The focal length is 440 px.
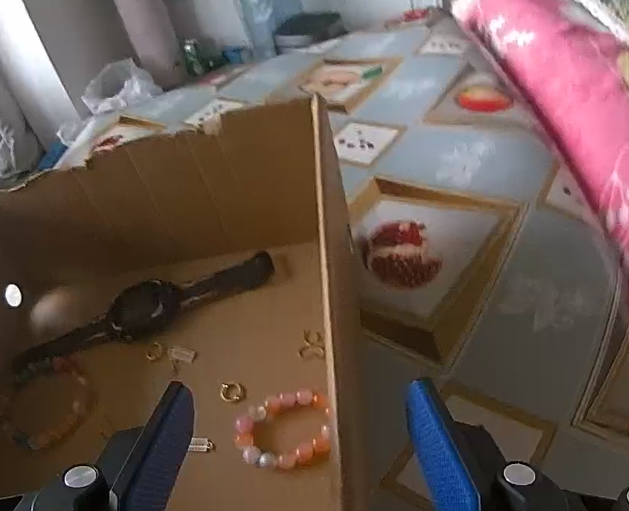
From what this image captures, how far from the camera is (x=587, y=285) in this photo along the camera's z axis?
0.736 feet

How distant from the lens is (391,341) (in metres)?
0.246

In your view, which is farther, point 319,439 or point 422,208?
point 422,208

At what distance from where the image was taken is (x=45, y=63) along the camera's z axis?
1.335 meters

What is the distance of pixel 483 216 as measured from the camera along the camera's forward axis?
0.932ft

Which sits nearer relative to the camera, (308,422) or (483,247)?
(308,422)

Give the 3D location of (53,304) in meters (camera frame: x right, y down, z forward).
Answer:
(-0.221, 0.039, 0.323)

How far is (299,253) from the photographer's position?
0.304 m

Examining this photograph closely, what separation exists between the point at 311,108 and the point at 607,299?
0.204 metres

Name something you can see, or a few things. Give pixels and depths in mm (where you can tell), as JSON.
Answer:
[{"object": "pink bead bracelet", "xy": [291, 460]}, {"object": "open cardboard box", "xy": [149, 186], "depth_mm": 272}, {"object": "black watch", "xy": [145, 307], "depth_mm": 282}, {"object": "multicolour bead bracelet", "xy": [45, 438]}]

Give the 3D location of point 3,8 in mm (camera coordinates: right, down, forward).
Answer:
(-1142, -953, 1132)

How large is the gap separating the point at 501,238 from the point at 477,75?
222mm

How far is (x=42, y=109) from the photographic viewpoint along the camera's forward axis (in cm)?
149.2

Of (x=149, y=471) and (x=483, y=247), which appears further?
(x=483, y=247)

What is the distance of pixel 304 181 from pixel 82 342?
7.76 inches

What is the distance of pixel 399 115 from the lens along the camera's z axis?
15.68 inches

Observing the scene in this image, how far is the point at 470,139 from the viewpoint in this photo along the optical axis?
0.341 metres

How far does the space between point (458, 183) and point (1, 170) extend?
1851mm
